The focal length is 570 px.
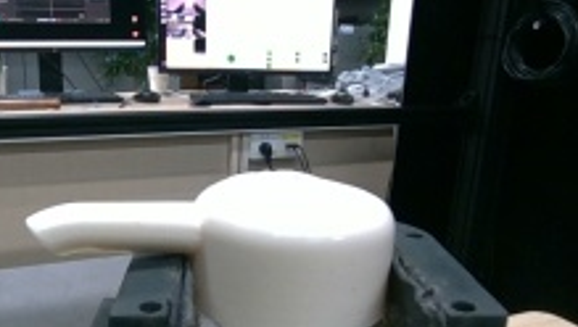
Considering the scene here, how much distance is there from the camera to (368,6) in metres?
5.510

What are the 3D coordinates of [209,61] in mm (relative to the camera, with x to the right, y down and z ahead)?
(-270, -339, 1958)

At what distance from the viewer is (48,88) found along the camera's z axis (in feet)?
6.312

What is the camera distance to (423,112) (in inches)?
55.43

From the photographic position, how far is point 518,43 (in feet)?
4.425

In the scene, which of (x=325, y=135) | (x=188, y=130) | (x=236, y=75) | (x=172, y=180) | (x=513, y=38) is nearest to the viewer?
(x=188, y=130)

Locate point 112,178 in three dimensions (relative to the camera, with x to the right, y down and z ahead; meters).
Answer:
(-0.500, 0.040, 1.588)

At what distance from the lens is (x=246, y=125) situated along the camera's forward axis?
1.221 m

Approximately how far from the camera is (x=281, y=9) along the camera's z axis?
200.7 centimetres

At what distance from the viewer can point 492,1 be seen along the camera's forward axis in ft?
4.553

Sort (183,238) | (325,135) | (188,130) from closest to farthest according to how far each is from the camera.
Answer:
1. (183,238)
2. (188,130)
3. (325,135)

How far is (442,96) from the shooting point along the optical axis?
4.792ft

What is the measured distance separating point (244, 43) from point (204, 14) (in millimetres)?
163

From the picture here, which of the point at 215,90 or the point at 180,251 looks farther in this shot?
the point at 215,90

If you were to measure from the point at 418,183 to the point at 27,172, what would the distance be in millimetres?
1030

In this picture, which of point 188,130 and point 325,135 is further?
point 325,135

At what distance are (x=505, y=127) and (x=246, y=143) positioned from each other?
0.704m

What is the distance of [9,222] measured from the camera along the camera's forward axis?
1487mm

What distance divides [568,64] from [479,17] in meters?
0.246

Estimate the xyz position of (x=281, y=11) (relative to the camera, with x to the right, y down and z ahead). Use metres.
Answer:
(-0.033, -0.509, 2.010)

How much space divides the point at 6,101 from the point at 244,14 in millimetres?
812

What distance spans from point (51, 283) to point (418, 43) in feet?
5.448

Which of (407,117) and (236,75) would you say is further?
(236,75)
